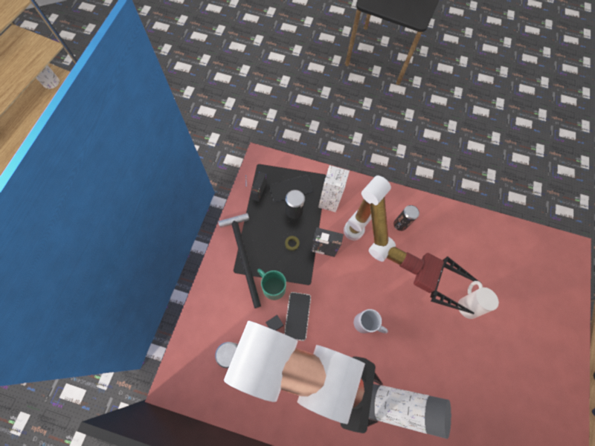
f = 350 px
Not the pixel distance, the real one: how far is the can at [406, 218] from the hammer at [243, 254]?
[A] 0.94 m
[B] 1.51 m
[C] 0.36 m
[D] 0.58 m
D
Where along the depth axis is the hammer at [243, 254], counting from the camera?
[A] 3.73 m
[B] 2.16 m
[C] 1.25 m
C
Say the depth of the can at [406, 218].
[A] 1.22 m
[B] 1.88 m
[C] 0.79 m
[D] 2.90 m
A
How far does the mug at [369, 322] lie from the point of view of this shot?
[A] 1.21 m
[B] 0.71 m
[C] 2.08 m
A
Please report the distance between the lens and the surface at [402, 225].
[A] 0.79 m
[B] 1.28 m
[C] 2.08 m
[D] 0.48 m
B
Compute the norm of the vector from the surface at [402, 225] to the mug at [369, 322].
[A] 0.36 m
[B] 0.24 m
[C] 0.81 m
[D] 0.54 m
A
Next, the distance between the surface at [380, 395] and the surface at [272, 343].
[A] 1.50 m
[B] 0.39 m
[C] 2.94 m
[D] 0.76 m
B
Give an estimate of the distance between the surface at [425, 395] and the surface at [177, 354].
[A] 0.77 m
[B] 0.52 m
A
